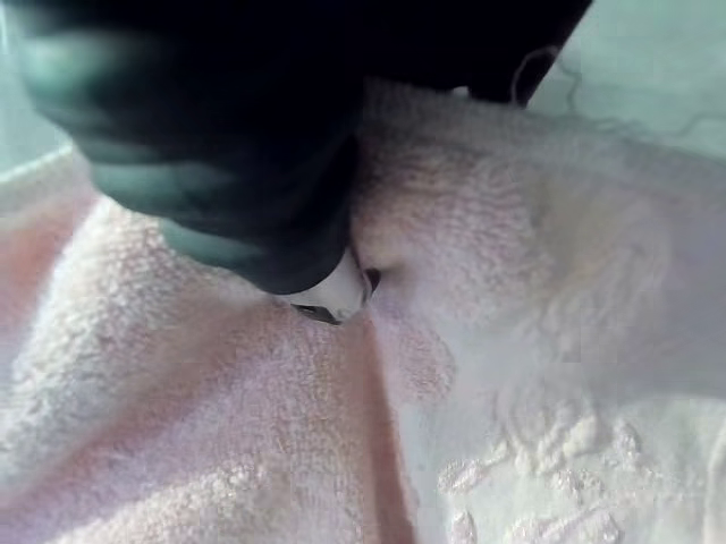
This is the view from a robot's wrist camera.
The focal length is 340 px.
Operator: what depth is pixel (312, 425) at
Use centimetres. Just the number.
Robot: 11.0
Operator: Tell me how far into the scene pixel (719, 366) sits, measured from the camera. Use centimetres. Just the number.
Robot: 11.7
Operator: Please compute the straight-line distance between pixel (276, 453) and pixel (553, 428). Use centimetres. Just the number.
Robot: 9.6
